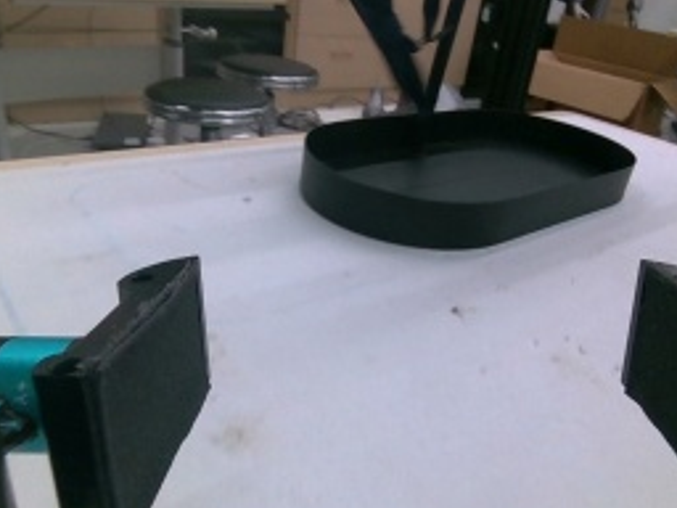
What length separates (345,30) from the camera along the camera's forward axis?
291.4 cm

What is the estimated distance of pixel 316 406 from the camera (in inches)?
8.08

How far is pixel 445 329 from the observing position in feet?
0.845

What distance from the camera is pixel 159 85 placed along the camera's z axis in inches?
58.57

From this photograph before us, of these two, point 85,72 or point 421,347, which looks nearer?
point 421,347

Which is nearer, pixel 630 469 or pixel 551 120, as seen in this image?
pixel 630 469

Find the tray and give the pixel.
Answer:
(469, 197)

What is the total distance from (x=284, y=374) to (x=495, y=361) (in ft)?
0.296

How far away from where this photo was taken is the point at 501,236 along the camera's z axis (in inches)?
13.52

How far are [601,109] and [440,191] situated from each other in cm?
184.8

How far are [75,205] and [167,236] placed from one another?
64 mm

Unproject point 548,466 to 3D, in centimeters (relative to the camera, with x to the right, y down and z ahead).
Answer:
(7.2, 7.3, 19.1)

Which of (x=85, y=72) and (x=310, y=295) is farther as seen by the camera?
(x=85, y=72)

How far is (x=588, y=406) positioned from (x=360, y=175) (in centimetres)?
24.7

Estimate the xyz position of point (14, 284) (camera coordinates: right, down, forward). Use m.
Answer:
(-0.140, 0.013, 0.253)

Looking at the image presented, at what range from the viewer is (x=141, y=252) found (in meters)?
0.289

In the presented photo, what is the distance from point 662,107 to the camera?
2067 millimetres

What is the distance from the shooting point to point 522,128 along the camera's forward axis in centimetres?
53.7
